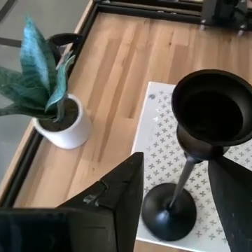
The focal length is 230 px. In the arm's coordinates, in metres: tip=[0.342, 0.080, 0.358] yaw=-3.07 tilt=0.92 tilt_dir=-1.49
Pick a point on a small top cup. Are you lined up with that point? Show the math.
Small top cup: at (218, 111)
Spot straight below the gripper: (177, 167)
Offset right in the image ≈ 0.017 m
Offset up in the image ≈ 0.017 m
Image right, in the arm's axes = (cos(yaw), sin(yaw)) = (cos(-3.07), sin(-3.07)) = (-0.997, -0.072)
Image up, in the arm's axes = (-sin(yaw), cos(yaw)) = (0.072, -0.997)
Move = offset right × image right + offset up × image up = 0.017 × (-0.997, -0.072) + 0.017 × (0.072, -0.997) = (-0.016, -0.018) m
Target = tip + move = (0.342, 0.080) + (-0.016, -0.018) = (0.326, 0.062) m
Length of the move = √((-0.016)² + (-0.018)²) = 0.024 m
Lined up (within 0.02 m)? 0.024 ≥ 0.02, so no
